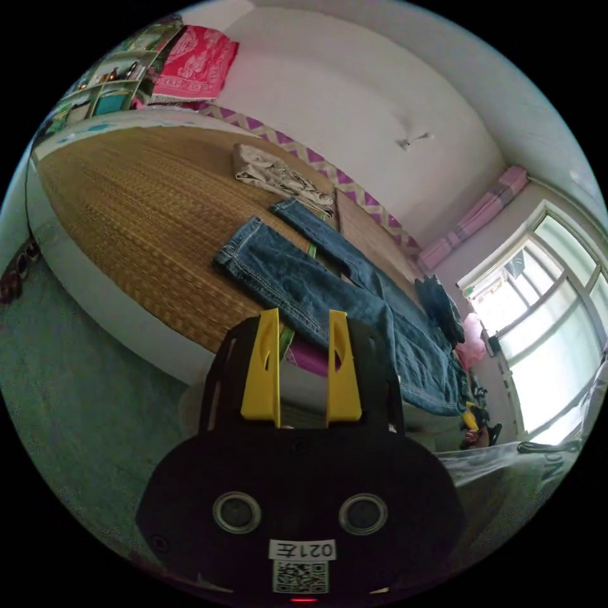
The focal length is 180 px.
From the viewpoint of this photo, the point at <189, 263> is 211 mm away.
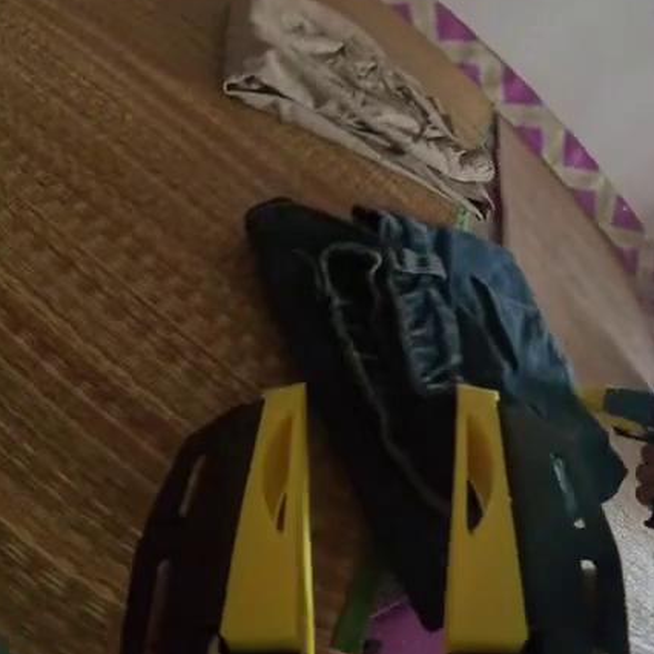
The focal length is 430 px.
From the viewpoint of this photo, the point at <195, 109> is 365 mm away.
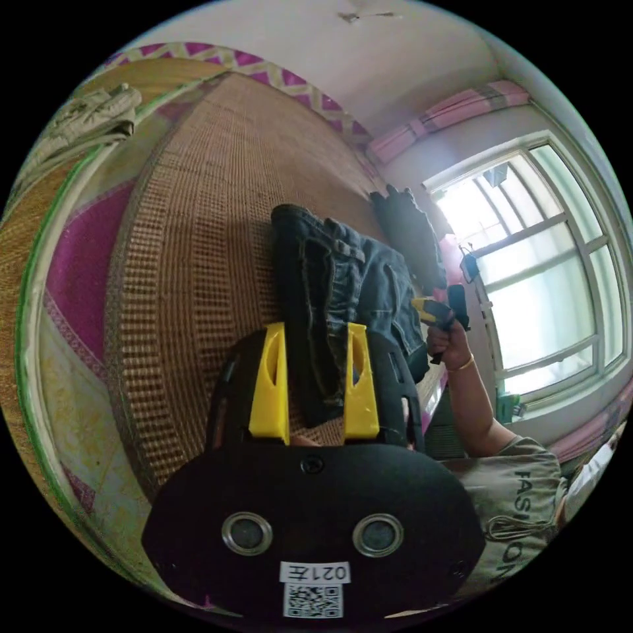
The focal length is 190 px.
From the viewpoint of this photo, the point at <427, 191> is 1306 mm away.
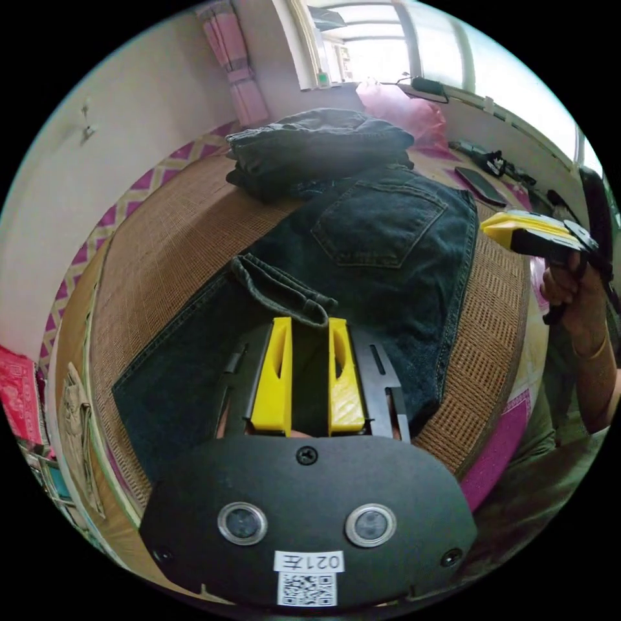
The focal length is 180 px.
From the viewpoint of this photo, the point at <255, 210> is 410 mm away.
